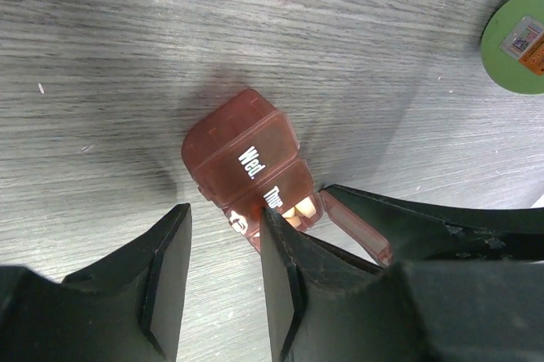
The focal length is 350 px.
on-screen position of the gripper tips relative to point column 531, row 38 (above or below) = below
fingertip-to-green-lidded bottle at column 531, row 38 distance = 17.1 centimeters
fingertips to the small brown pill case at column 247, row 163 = 3.1 centimeters
